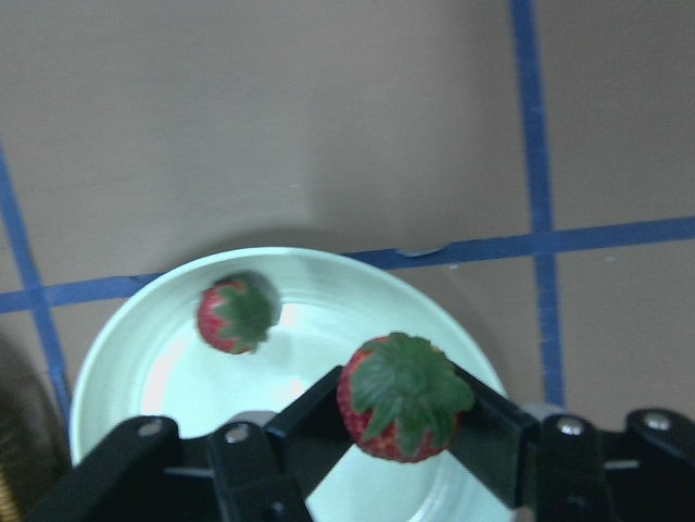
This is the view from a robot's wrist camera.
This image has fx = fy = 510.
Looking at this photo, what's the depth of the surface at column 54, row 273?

Roughly 9.3 inches

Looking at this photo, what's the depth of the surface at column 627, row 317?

Roughly 9.0 inches

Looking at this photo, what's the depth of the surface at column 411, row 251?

Roughly 8.9 inches

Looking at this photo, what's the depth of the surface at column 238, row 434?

Roughly 4.2 inches

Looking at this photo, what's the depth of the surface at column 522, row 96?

Roughly 8.3 inches

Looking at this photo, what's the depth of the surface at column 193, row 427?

Roughly 9.4 inches

